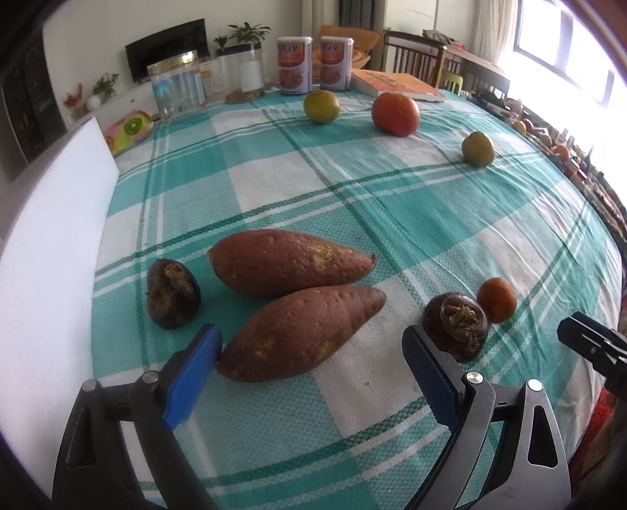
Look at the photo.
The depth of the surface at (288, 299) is 0.107 metres.
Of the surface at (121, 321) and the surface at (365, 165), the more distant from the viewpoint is the surface at (365, 165).
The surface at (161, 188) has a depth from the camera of 0.217 metres.
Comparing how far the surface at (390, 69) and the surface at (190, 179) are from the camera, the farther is the surface at (390, 69).
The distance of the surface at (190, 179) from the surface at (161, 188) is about 0.036 metres.
